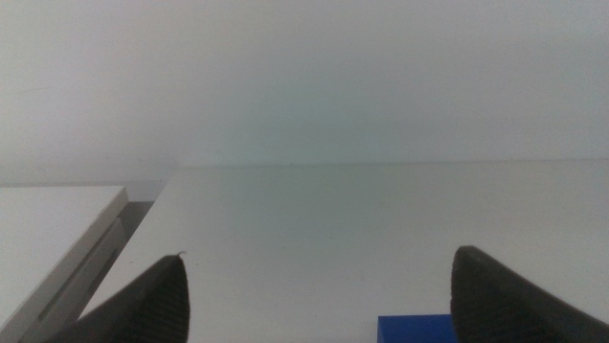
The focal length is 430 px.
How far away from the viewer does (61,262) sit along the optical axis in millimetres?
449

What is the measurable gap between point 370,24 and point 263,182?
0.835 feet

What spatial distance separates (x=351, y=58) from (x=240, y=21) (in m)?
0.15

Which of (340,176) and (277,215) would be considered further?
(340,176)

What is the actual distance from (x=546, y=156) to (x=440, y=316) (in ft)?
1.46

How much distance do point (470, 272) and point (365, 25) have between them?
0.51 meters

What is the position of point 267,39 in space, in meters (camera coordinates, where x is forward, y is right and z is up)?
(0.575, -0.049, 0.174)

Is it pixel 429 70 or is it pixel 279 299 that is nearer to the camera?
pixel 279 299

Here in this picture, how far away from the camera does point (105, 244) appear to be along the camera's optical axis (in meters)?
0.52

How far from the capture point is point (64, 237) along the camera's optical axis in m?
0.49

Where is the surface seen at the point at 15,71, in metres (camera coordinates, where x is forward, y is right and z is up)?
(0.596, -0.396, 0.137)

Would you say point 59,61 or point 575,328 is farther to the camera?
point 59,61

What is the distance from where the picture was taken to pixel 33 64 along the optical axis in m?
0.59

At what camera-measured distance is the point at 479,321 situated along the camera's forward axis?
10.2 cm

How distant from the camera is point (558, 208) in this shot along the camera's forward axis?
0.52 metres

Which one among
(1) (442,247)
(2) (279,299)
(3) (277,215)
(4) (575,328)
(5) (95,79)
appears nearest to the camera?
(4) (575,328)

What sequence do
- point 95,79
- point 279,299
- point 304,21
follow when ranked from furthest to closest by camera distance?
point 95,79
point 304,21
point 279,299

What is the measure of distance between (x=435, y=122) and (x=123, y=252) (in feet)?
1.44

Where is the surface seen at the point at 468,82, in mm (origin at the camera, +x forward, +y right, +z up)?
(595, 224, 121)

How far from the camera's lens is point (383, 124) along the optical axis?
623 millimetres

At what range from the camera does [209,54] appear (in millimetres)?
585

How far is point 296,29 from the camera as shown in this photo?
569mm

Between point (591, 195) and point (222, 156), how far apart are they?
0.50 metres
